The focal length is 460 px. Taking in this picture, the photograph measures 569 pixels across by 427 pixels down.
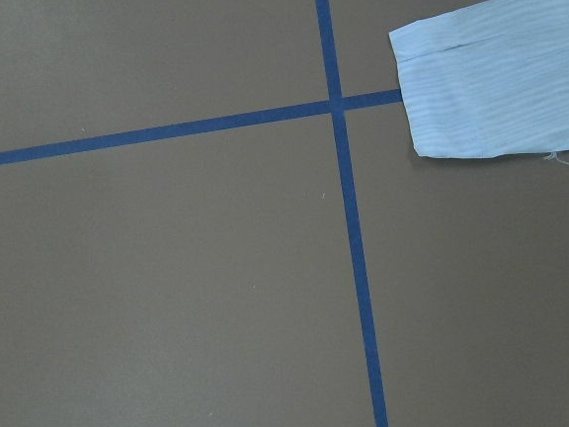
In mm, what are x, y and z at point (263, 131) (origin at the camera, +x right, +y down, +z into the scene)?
(-16, -63, 354)

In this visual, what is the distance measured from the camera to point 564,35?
12.98 inches

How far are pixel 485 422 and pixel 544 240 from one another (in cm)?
14.7

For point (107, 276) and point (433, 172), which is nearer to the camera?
point (433, 172)

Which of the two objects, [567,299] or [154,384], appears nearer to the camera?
[567,299]

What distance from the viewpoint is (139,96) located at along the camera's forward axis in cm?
36.0

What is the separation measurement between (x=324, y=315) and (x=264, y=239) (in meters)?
0.075

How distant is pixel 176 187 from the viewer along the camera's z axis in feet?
1.188

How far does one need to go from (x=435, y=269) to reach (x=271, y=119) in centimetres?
17.0

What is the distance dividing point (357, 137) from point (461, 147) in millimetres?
77

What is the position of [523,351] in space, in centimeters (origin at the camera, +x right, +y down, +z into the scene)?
(18.1, 10.5, 34.6)

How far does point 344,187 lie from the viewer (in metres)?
0.351

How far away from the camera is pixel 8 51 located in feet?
1.205

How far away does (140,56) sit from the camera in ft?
1.176

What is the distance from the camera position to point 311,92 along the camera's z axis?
0.349 m

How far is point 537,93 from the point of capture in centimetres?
33.3

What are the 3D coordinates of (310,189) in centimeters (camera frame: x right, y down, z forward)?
(2.0, -1.9, 35.3)

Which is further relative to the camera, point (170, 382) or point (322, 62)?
point (170, 382)

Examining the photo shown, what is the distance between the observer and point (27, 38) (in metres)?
0.365

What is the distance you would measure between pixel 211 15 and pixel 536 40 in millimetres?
243

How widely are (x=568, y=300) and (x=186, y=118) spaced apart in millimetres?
323
